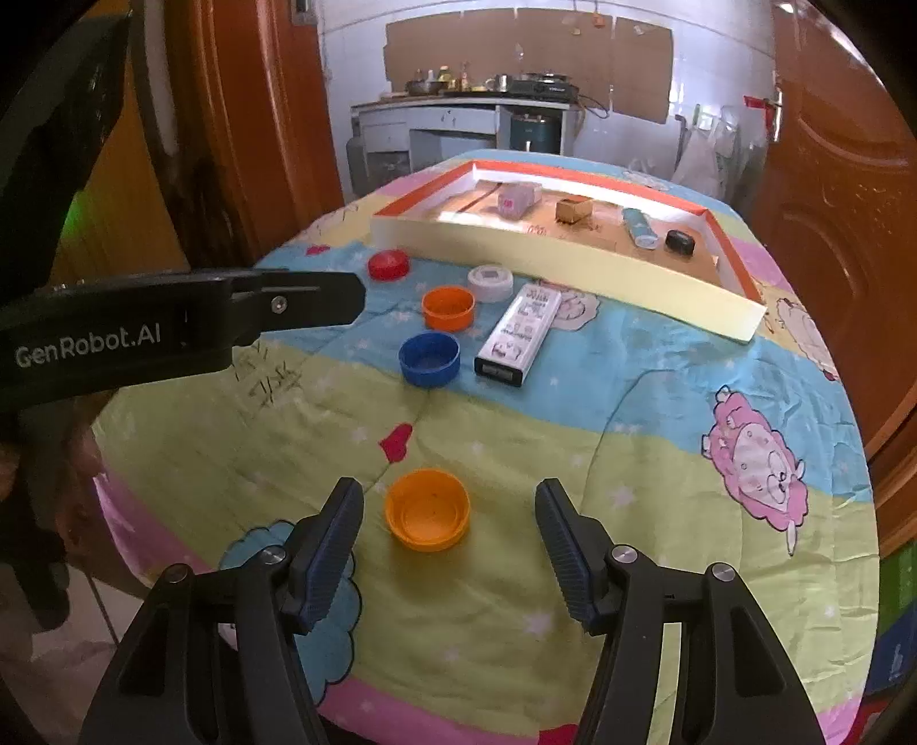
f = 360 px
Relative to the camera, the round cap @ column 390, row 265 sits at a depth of 23 centimeters.
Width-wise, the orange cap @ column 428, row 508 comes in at 3 centimeters.
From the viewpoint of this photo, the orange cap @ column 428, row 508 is 13 centimeters away.
